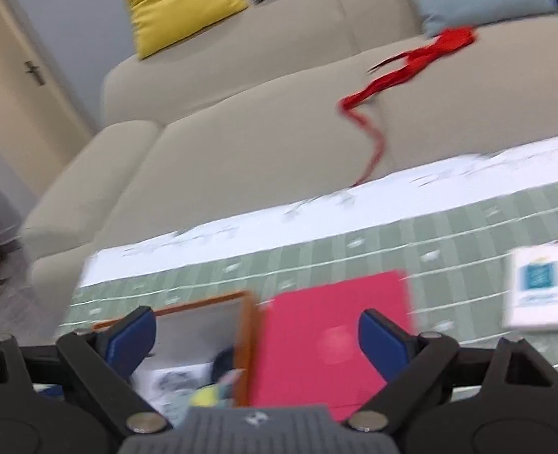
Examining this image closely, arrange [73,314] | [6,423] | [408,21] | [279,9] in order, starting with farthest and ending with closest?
[279,9], [408,21], [73,314], [6,423]

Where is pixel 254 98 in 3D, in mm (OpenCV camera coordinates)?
(-68, -376, 1057)

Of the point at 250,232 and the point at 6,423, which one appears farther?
the point at 250,232

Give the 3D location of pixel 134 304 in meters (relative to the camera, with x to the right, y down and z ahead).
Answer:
(-0.243, 0.132, 0.595)

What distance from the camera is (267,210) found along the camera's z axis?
25.06 inches

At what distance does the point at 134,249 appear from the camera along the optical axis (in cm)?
72.5

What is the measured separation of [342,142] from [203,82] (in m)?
0.72

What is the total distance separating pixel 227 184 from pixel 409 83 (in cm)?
44.4

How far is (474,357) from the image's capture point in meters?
0.08

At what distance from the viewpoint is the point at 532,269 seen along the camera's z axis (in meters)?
0.33

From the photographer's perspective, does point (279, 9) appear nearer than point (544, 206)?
No

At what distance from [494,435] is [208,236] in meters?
0.62

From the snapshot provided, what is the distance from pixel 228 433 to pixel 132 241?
778 millimetres

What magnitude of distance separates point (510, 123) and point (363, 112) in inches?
12.25

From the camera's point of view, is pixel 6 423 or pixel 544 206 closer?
pixel 6 423

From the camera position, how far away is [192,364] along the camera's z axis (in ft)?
1.46

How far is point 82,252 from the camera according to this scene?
86.8 centimetres

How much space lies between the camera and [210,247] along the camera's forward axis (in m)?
0.62

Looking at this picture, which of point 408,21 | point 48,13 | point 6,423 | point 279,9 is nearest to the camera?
point 6,423

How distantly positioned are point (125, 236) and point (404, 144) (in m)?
0.62

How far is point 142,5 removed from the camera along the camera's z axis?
1.14 meters

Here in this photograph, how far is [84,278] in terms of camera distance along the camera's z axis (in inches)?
28.84

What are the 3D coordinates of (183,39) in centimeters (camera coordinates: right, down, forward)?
(-32.8, -66.1, 118.0)
